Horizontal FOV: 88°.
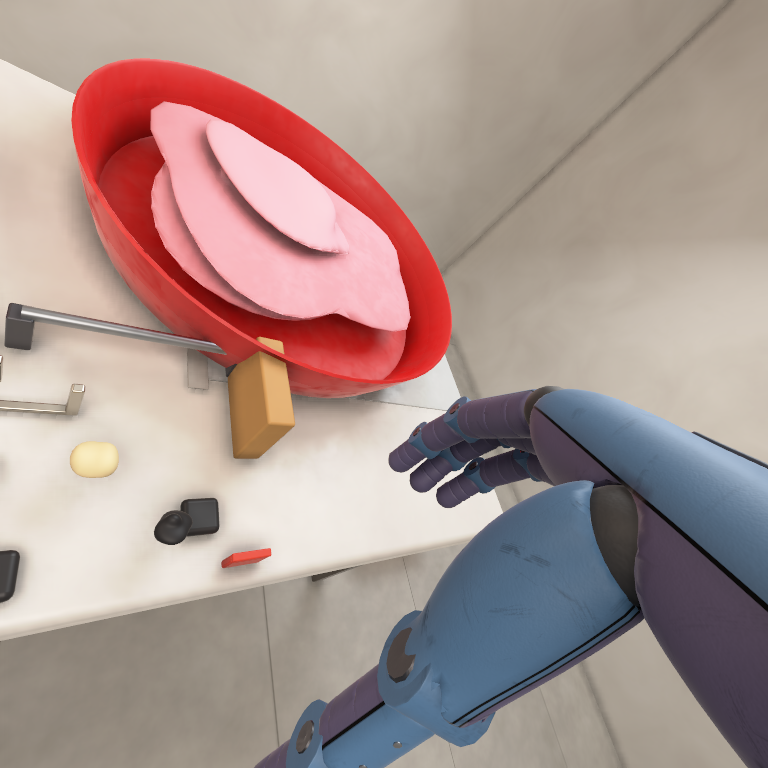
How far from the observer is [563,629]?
2.90 inches

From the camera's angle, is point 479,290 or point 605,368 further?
point 479,290

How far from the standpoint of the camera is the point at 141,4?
1414mm

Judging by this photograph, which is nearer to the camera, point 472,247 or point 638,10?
point 638,10

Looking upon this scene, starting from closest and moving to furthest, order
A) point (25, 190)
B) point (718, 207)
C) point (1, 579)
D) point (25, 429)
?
point (1, 579), point (25, 429), point (25, 190), point (718, 207)

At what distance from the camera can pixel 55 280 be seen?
21.65 inches

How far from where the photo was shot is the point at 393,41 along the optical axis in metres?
1.691

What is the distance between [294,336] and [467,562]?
0.725 metres

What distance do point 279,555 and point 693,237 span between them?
88.86 inches

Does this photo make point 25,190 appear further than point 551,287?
No

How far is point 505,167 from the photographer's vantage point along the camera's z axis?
2372 millimetres

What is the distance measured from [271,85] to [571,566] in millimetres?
2176

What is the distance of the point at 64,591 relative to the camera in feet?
1.314

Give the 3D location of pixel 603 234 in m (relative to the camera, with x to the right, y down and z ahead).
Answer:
(1.197, -0.815, 2.176)

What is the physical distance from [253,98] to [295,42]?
99.8 cm

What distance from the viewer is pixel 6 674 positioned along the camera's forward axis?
83.9cm

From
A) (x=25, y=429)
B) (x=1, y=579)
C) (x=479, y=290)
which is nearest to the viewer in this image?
(x=1, y=579)

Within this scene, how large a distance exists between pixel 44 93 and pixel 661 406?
2.315m

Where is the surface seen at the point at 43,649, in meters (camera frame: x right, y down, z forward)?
(-0.759, 0.592, 0.890)

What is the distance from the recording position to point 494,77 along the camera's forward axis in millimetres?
1916

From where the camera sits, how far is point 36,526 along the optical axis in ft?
1.351

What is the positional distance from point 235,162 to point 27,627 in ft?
2.400

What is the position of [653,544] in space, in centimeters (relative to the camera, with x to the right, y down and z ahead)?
(4.5, 2.7, 6.6)
